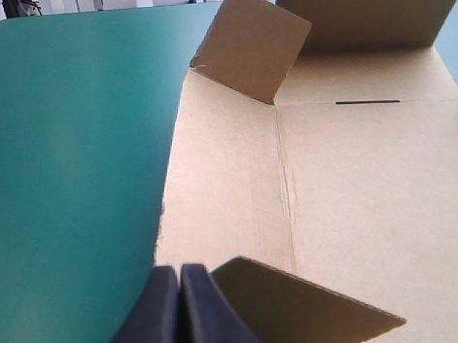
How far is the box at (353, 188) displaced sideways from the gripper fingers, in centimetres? right by 14.3 cm
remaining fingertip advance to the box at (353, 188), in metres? about 0.252 m
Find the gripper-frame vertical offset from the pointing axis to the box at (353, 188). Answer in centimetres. down by 7.5 cm
